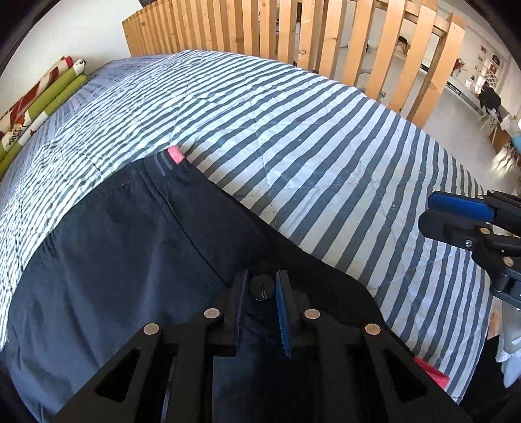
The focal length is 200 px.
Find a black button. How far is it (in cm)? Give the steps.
Location: (260, 287)
Edge pixels: (260, 274), (263, 301)
Size in the image = √((263 - 260)² + (301 - 274)²) = 27 px
True size ≈ 1.6 cm
Depth = focal length · true size / size in the image = 200 · 1.6 / 27 = 11.9 cm
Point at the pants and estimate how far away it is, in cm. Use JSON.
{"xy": [130, 244], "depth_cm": 13.8}
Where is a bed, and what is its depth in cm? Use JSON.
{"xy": [325, 146], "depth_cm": 19.0}
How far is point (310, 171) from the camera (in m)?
0.174
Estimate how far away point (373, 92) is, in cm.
26.6
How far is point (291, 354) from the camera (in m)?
0.061
